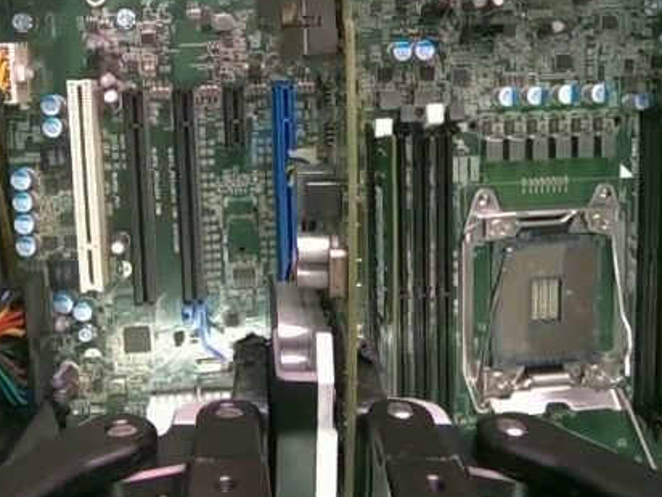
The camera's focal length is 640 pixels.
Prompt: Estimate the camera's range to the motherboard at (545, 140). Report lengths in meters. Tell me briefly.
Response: Measured from the camera, the motherboard at (545, 140) is 0.270 m away.

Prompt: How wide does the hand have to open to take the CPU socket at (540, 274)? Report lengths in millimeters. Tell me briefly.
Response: For the CPU socket at (540, 274), the width is 73 mm.

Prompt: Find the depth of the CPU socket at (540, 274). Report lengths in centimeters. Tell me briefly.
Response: The depth of the CPU socket at (540, 274) is 28.1 cm.

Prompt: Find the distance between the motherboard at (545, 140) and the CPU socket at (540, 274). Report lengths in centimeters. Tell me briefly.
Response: As the crow flies, the motherboard at (545, 140) to the CPU socket at (540, 274) is 6.0 cm.

